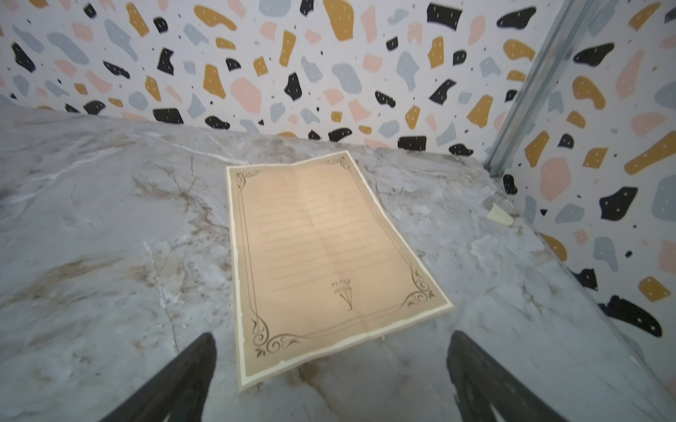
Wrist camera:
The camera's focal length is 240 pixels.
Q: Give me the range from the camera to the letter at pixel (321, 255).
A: 9.9 inches.
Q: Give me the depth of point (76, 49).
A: 16.8 inches.
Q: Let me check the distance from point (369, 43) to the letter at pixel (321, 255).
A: 13.4 inches.
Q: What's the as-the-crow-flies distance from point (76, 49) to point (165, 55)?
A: 6.3 inches.
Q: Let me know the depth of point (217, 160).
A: 14.9 inches.
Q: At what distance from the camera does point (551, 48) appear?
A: 14.3 inches.
